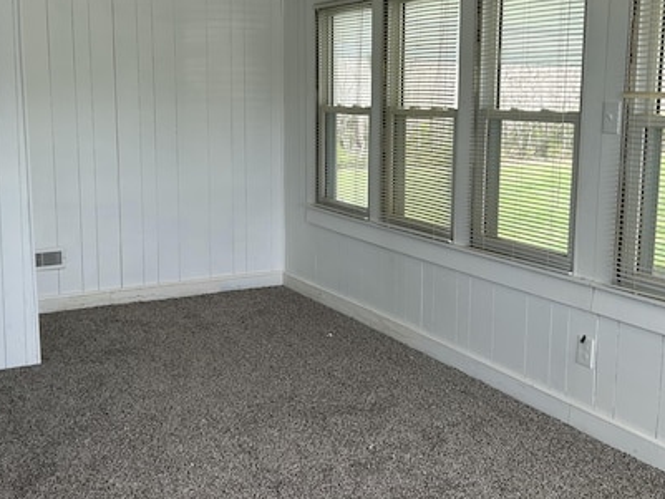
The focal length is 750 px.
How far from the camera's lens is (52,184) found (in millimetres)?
4900

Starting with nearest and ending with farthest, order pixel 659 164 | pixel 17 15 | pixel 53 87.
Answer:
pixel 659 164, pixel 17 15, pixel 53 87

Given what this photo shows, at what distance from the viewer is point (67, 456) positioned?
120 inches

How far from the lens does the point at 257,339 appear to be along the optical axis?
4.57 m

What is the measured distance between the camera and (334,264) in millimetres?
5226

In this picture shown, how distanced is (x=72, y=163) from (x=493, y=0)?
2.90m

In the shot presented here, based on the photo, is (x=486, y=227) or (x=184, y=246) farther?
(x=184, y=246)

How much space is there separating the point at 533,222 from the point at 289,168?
2.47 meters

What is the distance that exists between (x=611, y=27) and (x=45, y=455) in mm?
2872

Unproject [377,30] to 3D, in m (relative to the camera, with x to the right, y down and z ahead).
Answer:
(0.27, -1.32, 4.50)

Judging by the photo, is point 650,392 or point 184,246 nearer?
point 650,392

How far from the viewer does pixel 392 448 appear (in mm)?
3181

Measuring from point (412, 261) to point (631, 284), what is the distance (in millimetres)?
1506

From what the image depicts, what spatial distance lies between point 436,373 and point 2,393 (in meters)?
2.19

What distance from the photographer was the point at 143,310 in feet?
16.7

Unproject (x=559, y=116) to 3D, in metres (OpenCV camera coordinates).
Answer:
(1.01, -0.59, 3.37)

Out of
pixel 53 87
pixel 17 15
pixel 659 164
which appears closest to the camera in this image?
pixel 659 164

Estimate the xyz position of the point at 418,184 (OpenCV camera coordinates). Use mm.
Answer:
(495, -376, 4357)

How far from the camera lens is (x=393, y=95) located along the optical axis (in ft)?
14.6

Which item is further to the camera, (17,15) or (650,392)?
(17,15)

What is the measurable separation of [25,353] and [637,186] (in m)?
3.13

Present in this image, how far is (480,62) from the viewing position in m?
3.76

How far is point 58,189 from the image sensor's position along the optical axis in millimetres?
4931
